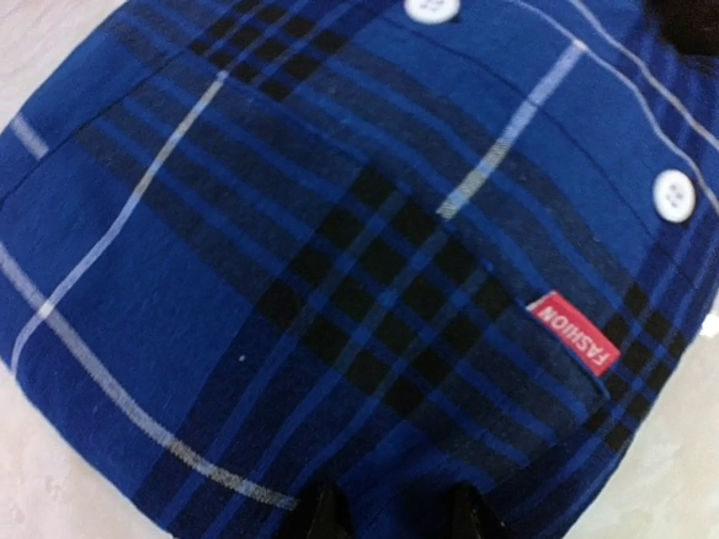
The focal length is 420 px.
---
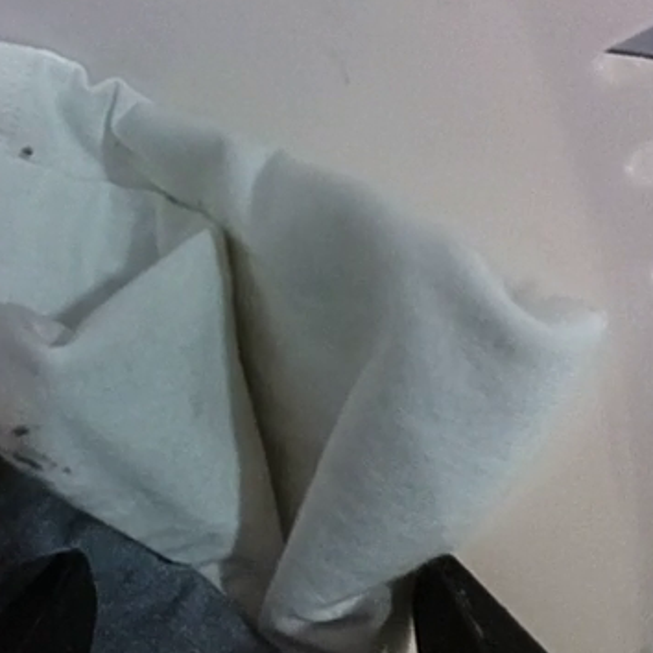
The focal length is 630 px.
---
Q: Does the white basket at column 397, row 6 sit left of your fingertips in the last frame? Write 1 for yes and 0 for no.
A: 0
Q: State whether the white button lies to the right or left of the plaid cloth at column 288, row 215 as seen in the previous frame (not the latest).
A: right
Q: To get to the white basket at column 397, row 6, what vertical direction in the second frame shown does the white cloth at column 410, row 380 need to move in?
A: up
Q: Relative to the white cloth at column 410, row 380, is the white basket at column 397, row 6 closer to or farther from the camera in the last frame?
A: farther
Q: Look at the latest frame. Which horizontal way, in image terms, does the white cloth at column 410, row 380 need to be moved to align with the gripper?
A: left
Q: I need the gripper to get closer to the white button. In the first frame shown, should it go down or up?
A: up
